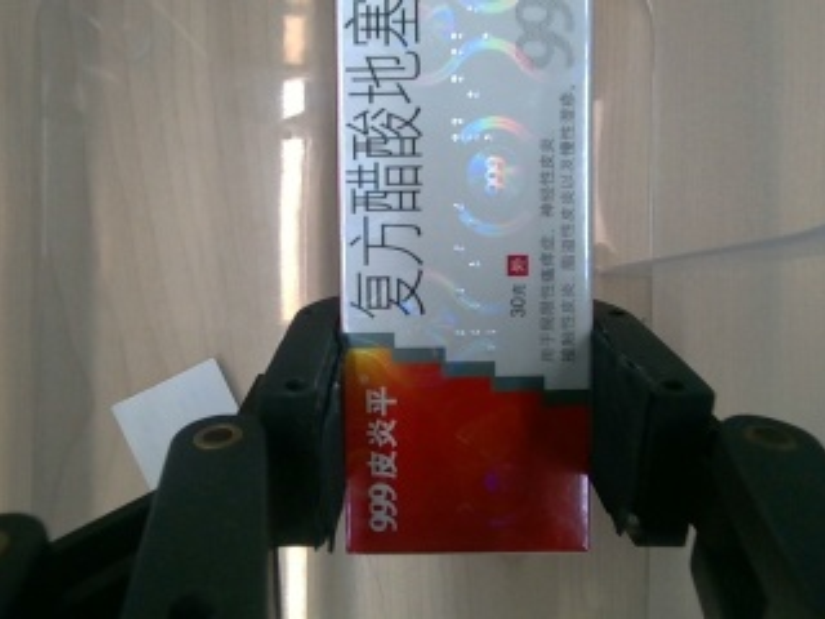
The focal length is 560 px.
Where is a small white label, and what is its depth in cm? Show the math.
Pixel: (192, 395)
Edge pixels: (130, 448), (232, 397)
Span in the image = √((232 − 130)² + (448 − 397)²) = 114 px
Physical span ≈ 3.3 cm
Depth = focal length × physical span / span in the image = 560 × 3.3 / 114 = 16.2 cm
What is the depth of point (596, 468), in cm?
8.6
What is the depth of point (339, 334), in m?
0.090
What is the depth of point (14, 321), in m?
0.161
